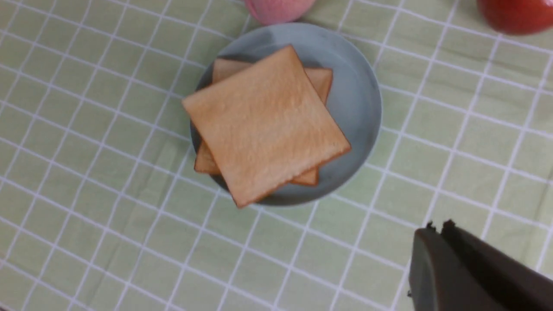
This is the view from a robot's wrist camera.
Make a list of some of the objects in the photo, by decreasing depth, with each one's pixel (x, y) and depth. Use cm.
1. gray plate: [354, 100]; 37.5 cm
2. toasted bread slice: [321, 78]; 36.8 cm
3. toasted bread slice: [264, 125]; 34.9 cm

